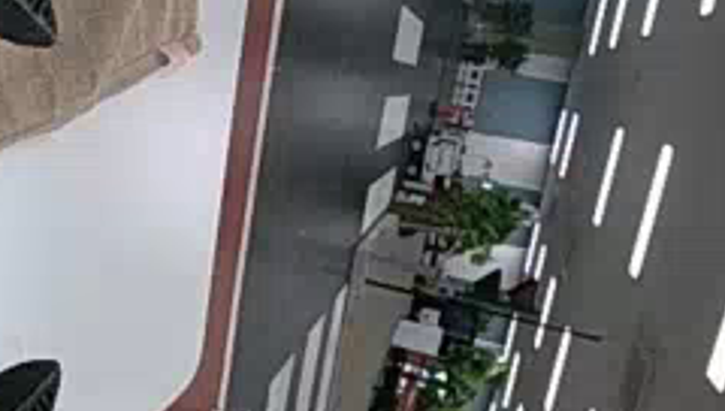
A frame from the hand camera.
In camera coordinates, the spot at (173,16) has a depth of 0.49 m.
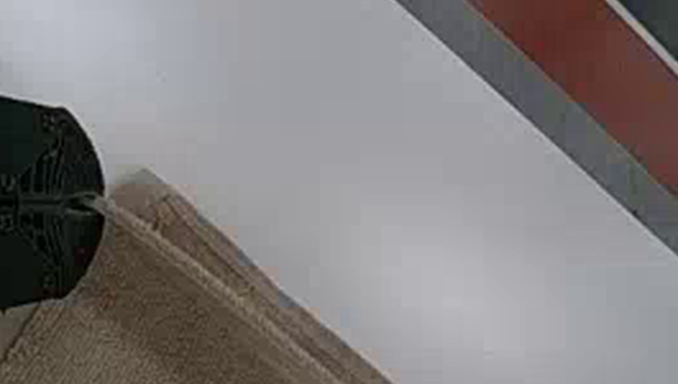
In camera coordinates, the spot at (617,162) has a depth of 2.20 m.
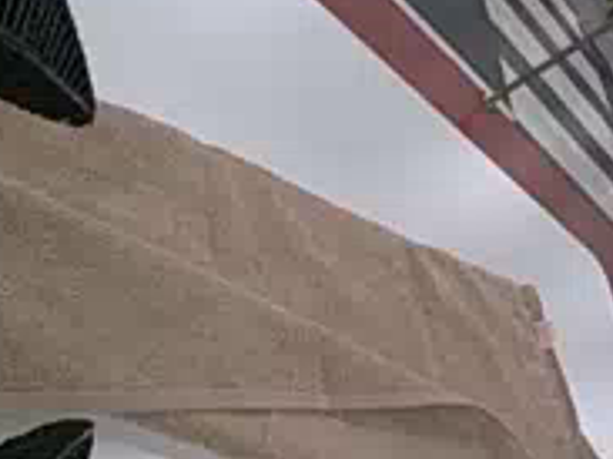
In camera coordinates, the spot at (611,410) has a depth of 0.74 m.
